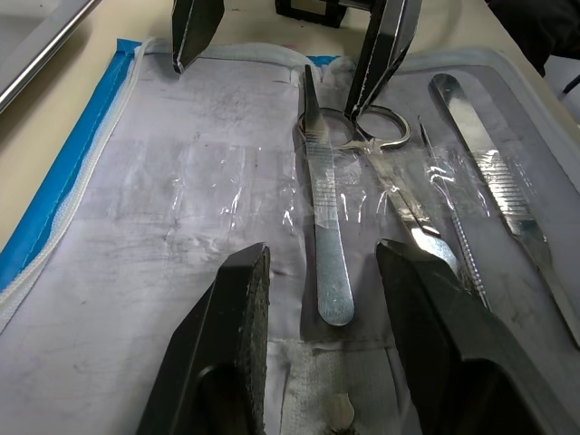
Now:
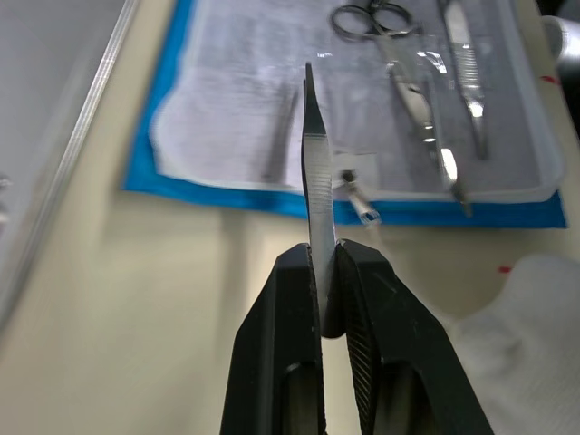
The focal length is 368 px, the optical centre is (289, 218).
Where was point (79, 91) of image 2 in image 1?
out of view
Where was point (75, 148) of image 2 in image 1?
out of view
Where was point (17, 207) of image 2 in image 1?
out of view
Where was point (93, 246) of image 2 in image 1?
out of view
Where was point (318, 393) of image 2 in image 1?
on the gripper
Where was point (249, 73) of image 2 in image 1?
[167, 211]
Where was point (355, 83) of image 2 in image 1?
[338, 219]
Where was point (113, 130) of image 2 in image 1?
out of view
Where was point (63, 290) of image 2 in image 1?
out of view
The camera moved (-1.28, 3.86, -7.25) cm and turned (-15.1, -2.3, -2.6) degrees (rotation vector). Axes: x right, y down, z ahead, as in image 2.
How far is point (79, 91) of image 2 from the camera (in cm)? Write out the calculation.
In image 1: out of view, so can't triangulate
Depth by eye ≈ 19.4 cm
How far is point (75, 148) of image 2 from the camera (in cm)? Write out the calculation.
In image 1: out of view, so can't triangulate
Depth by eye ≈ 17.5 cm
